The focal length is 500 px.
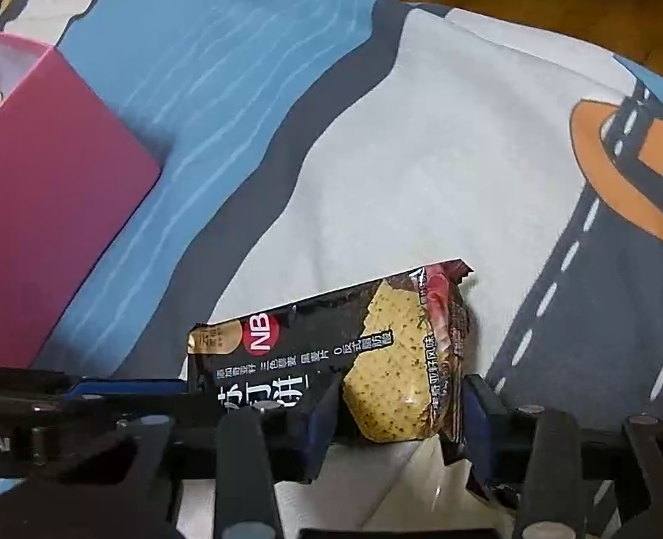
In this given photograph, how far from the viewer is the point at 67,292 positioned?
26.6 cm

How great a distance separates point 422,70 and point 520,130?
0.065 meters

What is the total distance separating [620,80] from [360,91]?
126 millimetres

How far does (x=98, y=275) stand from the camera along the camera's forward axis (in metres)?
0.266

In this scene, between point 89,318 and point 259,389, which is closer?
point 259,389

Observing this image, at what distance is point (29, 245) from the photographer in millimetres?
235

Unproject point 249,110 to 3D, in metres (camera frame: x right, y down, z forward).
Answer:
(-0.047, -0.089, 0.275)

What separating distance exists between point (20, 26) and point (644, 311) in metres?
0.931

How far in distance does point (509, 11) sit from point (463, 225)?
89.0 centimetres

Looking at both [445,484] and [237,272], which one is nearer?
[445,484]

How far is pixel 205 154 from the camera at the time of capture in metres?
0.272

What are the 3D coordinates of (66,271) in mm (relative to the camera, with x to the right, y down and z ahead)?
(-151, 1, 261)

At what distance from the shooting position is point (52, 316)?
0.263 metres

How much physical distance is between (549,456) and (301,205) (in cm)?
16.9

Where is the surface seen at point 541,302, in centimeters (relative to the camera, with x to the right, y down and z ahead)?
(7.0, 1.1, 16.0)

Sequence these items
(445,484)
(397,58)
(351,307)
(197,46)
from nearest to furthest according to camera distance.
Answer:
(445,484) → (351,307) → (397,58) → (197,46)

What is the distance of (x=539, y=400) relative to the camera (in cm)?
14.6

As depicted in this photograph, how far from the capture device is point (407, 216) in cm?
19.7

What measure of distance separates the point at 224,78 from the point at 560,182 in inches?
8.59

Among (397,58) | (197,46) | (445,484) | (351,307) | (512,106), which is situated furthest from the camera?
(197,46)

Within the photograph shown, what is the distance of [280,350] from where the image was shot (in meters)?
0.175

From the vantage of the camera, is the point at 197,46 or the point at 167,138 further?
the point at 197,46

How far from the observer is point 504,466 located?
9.5 cm
